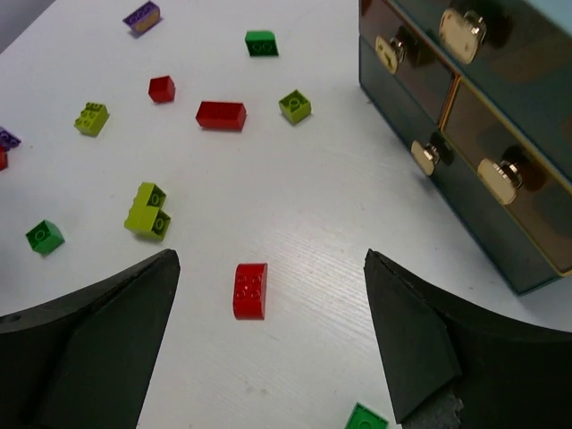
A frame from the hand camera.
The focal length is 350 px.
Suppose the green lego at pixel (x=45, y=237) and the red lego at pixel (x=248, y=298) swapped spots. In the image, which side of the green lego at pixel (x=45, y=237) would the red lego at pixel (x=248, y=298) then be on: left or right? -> left
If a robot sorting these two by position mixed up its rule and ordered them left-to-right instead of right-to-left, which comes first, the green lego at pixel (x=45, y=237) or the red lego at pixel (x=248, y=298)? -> the green lego
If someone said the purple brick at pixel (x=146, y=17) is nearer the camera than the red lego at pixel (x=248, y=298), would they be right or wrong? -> wrong
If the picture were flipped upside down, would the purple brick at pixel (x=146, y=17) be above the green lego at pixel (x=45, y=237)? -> no
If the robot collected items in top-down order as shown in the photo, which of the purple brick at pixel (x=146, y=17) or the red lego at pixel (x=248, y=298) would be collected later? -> the red lego
